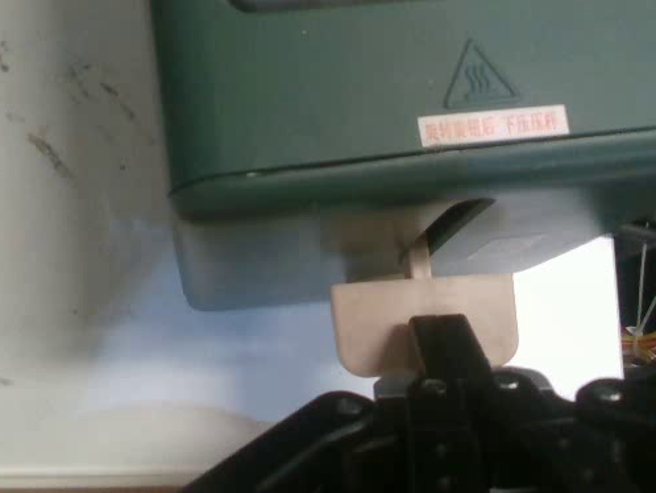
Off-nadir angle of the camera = 16°
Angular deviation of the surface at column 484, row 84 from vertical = 88°
